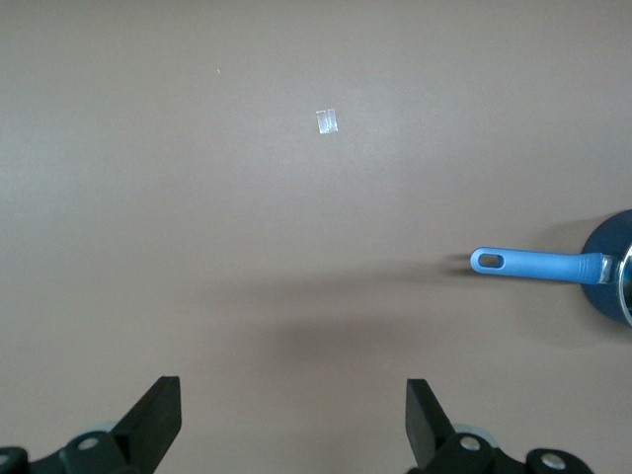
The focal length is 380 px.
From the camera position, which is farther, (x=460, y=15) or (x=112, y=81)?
(x=112, y=81)

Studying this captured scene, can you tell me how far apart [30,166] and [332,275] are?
17.87 inches

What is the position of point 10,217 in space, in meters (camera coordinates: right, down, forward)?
(-0.448, -0.034, 0.551)

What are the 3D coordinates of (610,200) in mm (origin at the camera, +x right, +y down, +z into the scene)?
(384, -53, 499)

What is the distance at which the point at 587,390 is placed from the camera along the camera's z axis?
1.781 ft

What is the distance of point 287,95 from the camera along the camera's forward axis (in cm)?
50.1

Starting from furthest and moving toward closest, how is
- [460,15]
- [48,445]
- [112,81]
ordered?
[48,445] > [112,81] > [460,15]

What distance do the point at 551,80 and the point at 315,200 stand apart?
33.7 centimetres

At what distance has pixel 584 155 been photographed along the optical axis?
49.2cm

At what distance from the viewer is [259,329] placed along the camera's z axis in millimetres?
556

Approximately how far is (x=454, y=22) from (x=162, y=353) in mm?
608

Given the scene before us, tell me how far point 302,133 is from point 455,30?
231mm

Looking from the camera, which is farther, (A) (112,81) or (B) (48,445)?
(B) (48,445)

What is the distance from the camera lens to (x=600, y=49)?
47.2cm

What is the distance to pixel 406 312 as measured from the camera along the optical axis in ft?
1.769

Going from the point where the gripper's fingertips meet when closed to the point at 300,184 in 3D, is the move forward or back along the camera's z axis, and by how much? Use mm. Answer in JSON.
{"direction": "forward", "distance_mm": 355}

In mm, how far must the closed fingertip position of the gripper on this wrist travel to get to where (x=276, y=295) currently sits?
386

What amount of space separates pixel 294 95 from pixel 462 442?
473mm

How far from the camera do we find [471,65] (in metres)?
0.483

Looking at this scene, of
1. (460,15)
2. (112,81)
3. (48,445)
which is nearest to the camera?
(460,15)

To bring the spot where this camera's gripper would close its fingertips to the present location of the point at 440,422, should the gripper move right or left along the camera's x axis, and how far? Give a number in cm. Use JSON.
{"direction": "right", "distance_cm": 4.7}

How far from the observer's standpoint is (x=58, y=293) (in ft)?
1.856

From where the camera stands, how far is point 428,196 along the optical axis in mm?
512

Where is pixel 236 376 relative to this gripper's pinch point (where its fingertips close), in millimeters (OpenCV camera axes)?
(-113, 140, 407)

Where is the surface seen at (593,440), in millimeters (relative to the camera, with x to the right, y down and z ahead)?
(401, 291, 554)

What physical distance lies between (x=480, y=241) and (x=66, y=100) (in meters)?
0.596

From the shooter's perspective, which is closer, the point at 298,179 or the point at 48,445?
the point at 298,179
